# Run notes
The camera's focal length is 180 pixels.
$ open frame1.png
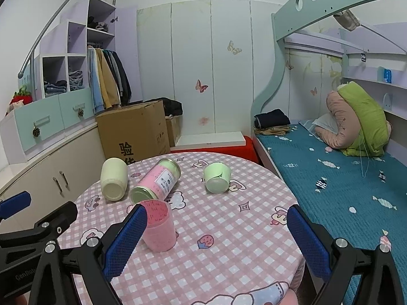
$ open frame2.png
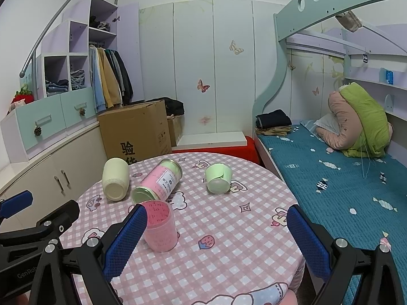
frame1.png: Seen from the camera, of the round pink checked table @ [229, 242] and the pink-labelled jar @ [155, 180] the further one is the pink-labelled jar.
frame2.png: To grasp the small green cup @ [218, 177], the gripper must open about 57 millimeters.
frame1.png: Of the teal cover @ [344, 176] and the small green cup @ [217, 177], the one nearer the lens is the small green cup.
